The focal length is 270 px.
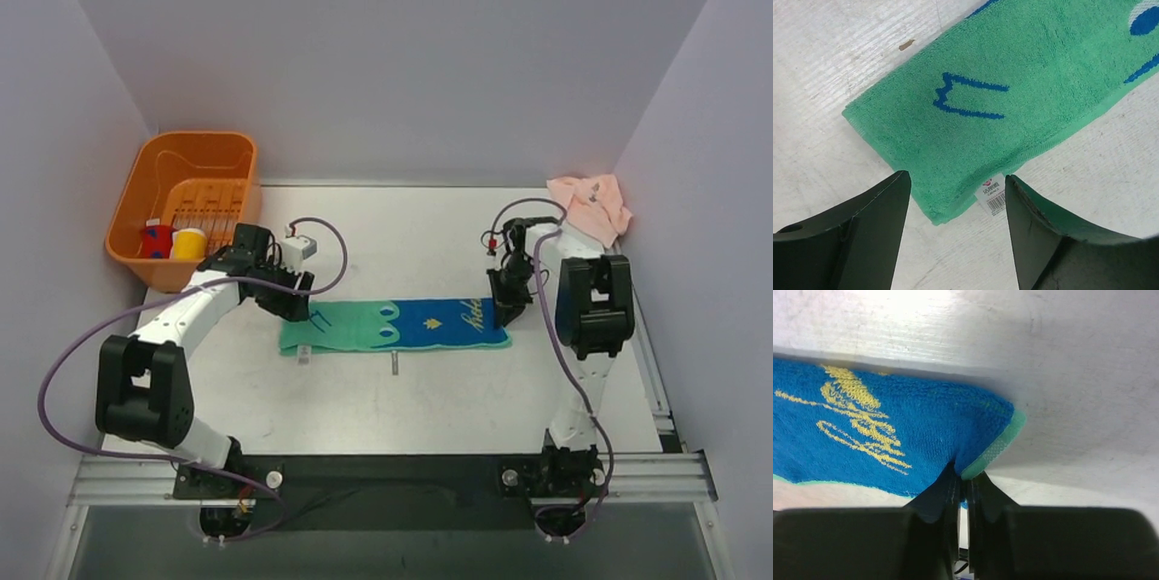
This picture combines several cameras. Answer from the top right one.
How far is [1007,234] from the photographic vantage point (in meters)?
0.259

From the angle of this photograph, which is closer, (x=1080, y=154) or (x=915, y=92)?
(x=915, y=92)

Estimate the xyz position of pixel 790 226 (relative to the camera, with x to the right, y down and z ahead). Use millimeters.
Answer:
(-49, 23, 75)

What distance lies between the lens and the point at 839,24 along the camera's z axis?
0.185 meters

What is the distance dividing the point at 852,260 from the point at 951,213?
162 mm

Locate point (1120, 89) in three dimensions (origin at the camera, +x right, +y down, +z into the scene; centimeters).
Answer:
(13.1, -4.6, 22.9)

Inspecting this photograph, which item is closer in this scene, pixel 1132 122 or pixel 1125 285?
pixel 1125 285

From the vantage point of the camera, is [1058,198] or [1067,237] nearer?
[1067,237]

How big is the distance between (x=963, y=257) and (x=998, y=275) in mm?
46

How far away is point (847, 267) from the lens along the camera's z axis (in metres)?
0.074

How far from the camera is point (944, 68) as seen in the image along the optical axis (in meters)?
0.203

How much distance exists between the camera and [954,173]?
0.229 metres

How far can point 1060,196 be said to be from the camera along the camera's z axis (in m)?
0.257

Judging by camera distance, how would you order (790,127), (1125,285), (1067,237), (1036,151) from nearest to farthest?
(1125,285)
(1067,237)
(790,127)
(1036,151)

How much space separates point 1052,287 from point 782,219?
227mm

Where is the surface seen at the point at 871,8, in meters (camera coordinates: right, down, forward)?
(-0.064, -0.093, 0.185)

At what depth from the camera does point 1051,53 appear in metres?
0.211

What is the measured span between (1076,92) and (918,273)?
0.215 metres

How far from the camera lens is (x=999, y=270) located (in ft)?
0.888

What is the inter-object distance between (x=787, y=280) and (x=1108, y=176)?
0.877 ft

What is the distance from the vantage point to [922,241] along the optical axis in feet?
0.807

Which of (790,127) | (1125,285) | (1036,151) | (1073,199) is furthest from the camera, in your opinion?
(1073,199)

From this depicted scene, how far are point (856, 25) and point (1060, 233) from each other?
0.186m
